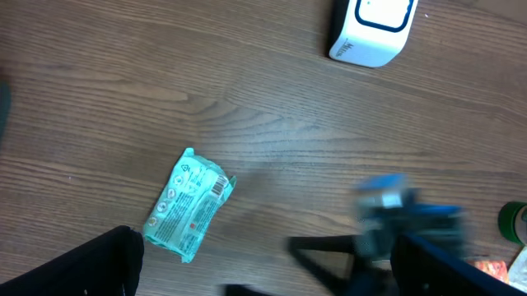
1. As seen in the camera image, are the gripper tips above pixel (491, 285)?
Yes.
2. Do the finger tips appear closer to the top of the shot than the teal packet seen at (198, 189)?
No.
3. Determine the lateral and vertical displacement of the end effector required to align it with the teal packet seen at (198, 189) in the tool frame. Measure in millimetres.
It's 82 millimetres to the left and 120 millimetres down in the gripper's frame.
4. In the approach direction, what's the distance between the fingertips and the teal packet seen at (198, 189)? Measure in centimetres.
Looks like 20.6 centimetres.
